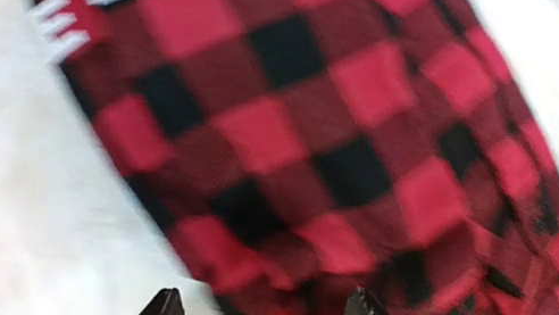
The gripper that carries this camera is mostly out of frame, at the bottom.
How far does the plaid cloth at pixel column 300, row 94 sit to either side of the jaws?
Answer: 1.9 cm to the right.
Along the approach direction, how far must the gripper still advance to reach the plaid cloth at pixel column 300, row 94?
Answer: 12.2 cm.
